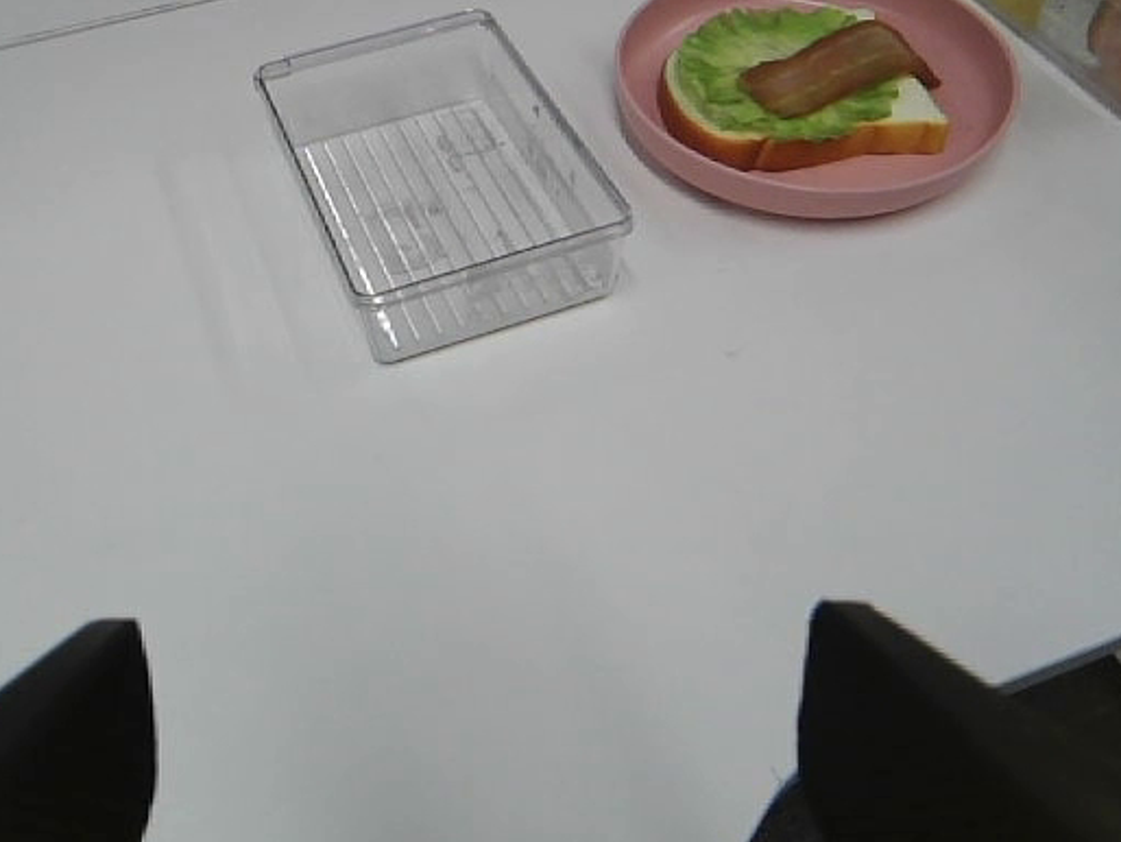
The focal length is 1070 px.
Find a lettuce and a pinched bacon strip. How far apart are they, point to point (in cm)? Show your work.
Lettuce: at (738, 40), depth: about 60.1 cm
Pinched bacon strip: at (862, 55), depth: about 57.0 cm
Offset in the image plane: about 6.0 cm
Depth offset = 60.1 - 57.0 = 3.1 cm
Total distance = sqrt(offset in the image plane^2 + depth offset^2) = sqrt(6.0^2 + 3.1^2) = 6.8 cm
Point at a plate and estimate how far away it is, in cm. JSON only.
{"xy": [965, 51], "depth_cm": 59.7}
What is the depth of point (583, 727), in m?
0.383
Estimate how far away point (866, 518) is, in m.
0.434
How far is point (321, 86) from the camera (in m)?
0.582
